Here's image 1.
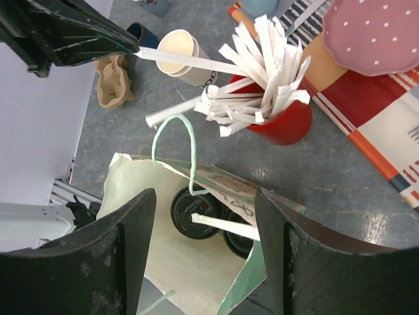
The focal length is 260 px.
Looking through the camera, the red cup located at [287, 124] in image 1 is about 386 mm away.
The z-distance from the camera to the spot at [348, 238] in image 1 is 80 mm.
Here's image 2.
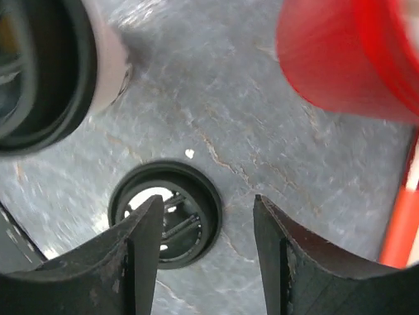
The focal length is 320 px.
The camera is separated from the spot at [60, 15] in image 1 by 218 mm.
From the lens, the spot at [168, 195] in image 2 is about 237 mm away.
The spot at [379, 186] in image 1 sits 412 mm from the camera.
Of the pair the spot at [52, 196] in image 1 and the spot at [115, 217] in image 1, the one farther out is the spot at [52, 196] in image 1.
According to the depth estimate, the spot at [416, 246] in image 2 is 260 mm from the camera.
